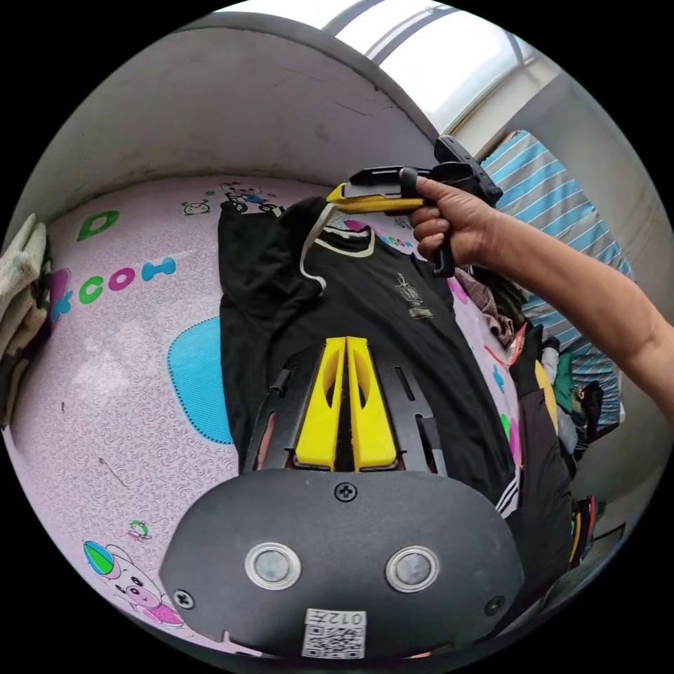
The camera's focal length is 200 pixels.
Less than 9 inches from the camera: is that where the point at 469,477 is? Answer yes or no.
No
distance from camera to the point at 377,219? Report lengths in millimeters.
Approx. 722 millimeters
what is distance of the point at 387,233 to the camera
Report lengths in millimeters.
Approx. 675 millimeters
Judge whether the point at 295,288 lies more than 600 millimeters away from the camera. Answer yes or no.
No
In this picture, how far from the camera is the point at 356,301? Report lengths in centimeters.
Approx. 36.5 centimeters
